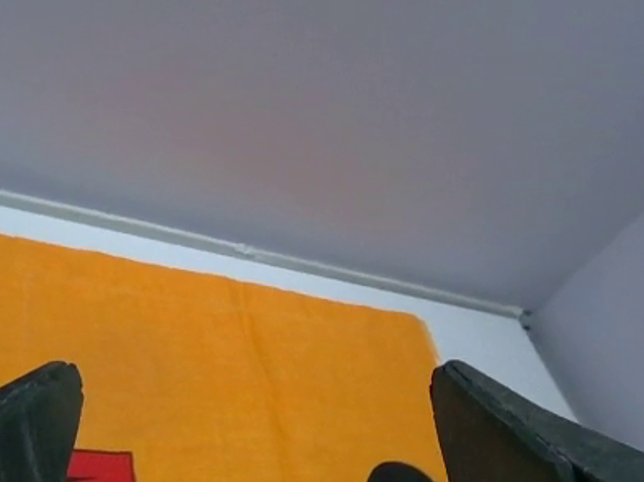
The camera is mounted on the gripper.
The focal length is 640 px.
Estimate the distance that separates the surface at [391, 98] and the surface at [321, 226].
7.6 inches or so.

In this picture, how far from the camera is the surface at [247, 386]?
It's 24.8 inches away.

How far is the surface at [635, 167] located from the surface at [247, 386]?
25.2 inches or so.

